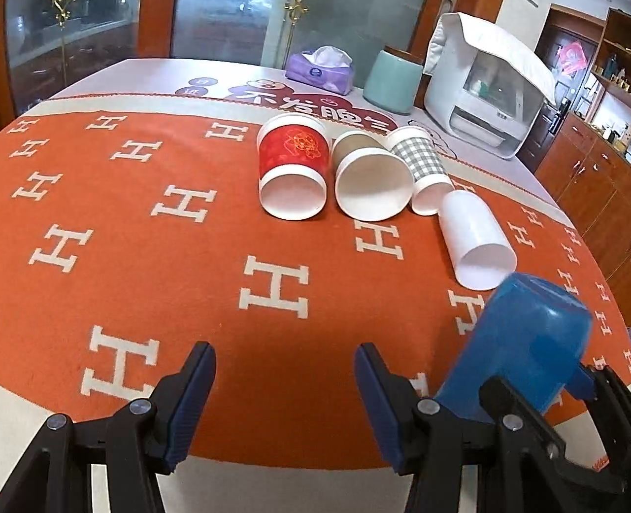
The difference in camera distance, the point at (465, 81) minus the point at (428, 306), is 11 inches.
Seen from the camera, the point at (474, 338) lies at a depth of 5 inches.
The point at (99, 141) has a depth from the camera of 11 inches.
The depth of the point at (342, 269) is 9 inches.
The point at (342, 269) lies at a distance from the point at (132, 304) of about 6 inches.
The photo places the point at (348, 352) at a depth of 8 inches.
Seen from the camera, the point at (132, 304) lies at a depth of 7 inches.
